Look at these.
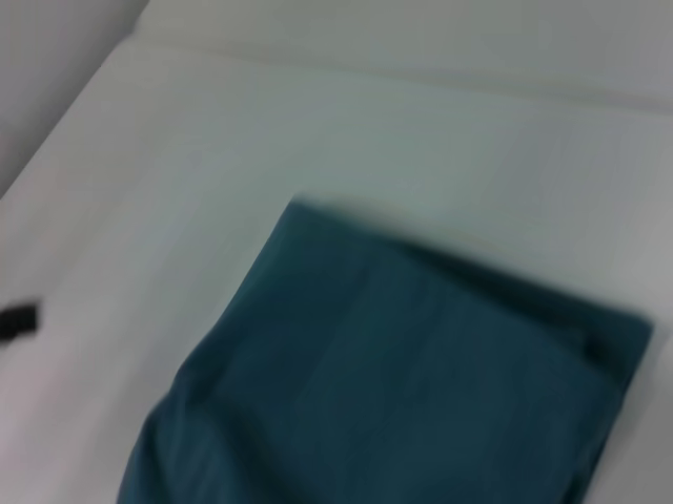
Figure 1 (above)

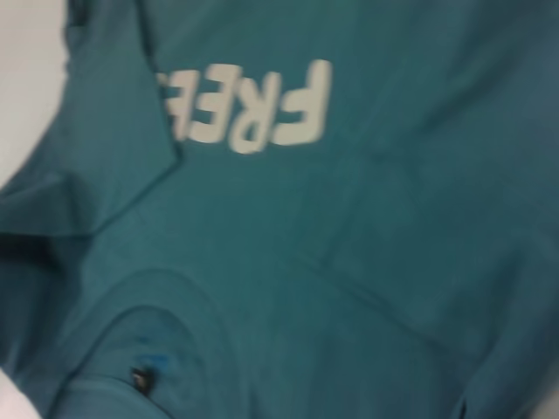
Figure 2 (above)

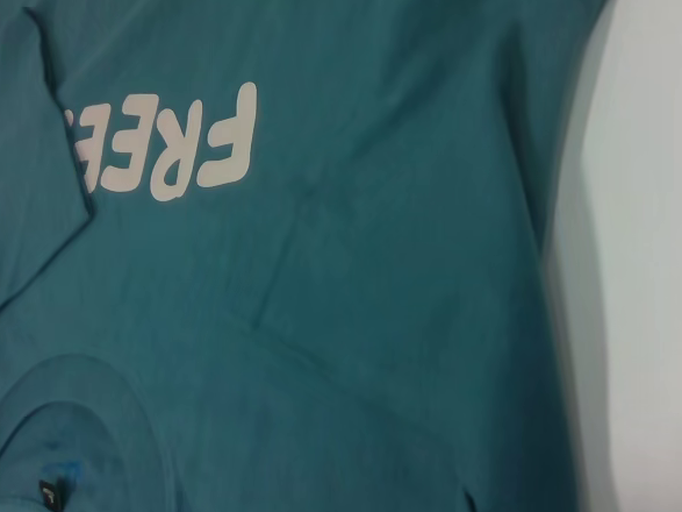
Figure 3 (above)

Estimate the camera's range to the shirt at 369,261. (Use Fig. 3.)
about 9.9 in

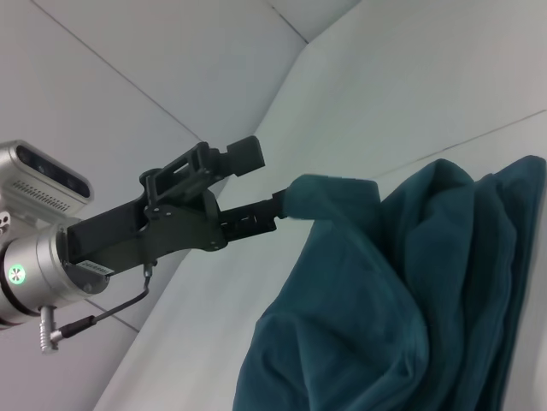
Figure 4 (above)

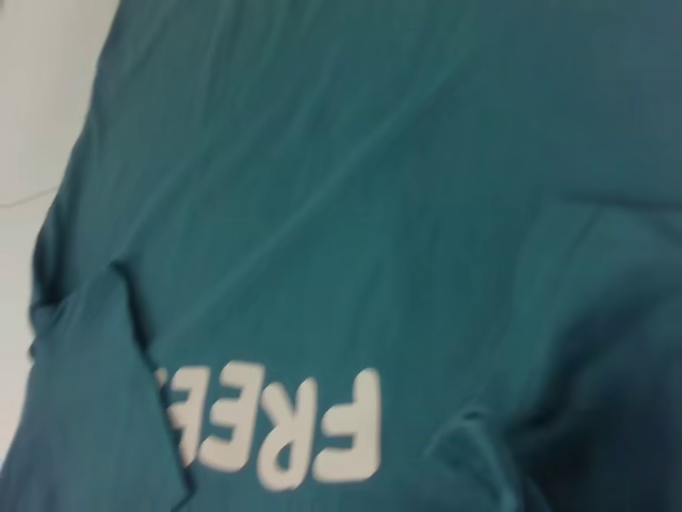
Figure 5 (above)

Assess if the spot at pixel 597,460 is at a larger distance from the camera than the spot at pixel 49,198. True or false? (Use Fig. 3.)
false

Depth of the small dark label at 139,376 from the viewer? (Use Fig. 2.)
about 12.6 in

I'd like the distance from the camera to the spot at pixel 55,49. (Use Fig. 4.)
about 37.0 in

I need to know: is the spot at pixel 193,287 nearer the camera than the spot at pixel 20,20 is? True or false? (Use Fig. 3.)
true

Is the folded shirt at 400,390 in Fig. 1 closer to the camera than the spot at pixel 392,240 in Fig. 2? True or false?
false

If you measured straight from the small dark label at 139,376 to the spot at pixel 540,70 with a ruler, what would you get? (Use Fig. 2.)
about 10.5 in

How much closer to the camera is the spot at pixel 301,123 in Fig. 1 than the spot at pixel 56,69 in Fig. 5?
5.5 in

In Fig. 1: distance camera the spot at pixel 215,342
about 17.8 in

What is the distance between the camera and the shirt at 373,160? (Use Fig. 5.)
about 12.9 in

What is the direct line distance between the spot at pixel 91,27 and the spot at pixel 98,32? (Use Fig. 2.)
about 0.7 in

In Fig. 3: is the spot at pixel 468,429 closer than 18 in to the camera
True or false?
true

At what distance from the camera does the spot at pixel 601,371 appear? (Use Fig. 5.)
about 8.7 in

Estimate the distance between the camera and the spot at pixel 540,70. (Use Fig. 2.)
about 8.1 in

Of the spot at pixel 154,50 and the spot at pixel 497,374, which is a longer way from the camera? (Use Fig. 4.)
the spot at pixel 154,50

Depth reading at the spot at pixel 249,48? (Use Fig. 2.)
about 12.9 in

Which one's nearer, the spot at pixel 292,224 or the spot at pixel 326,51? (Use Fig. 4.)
the spot at pixel 292,224

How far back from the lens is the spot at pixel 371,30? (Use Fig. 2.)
about 10.5 in

